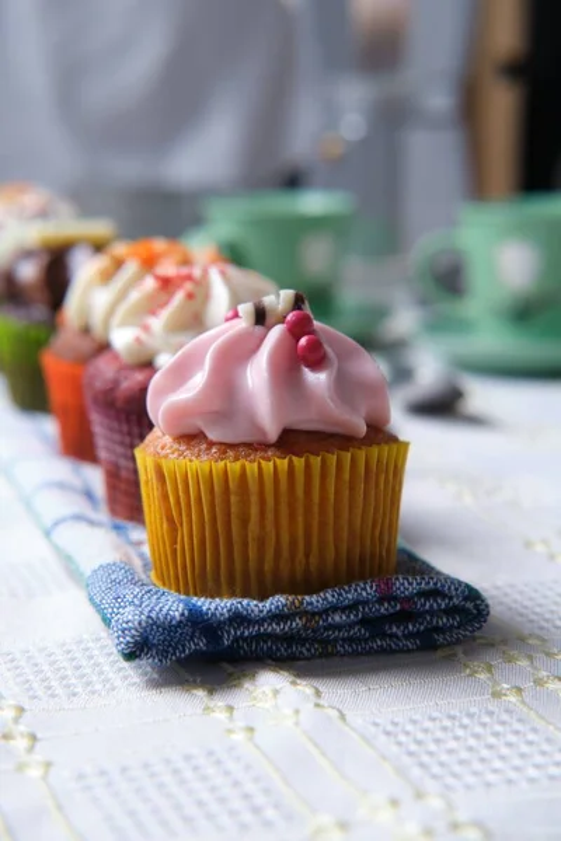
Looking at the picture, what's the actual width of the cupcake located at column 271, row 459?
The width across the cupcake located at column 271, row 459 works out to 2.9 inches.
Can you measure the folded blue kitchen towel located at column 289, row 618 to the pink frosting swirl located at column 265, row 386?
A straight line from the folded blue kitchen towel located at column 289, row 618 to the pink frosting swirl located at column 265, row 386 would be 2.6 inches long.
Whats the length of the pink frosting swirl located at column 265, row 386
The object referred to as the pink frosting swirl located at column 265, row 386 is roughly 2.6 inches long.
